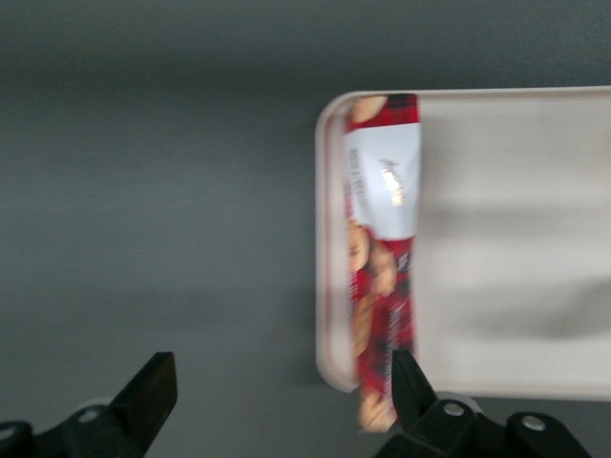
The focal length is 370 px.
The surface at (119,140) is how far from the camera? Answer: roughly 0.339 m
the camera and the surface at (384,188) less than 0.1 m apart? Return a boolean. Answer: false
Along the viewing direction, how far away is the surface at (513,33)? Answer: roughly 0.301 m
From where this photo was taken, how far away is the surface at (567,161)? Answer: roughly 0.311 m
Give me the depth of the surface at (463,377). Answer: roughly 0.345 m
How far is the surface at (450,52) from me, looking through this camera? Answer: roughly 0.307 m
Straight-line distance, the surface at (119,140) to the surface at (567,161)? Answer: roughly 0.394 m
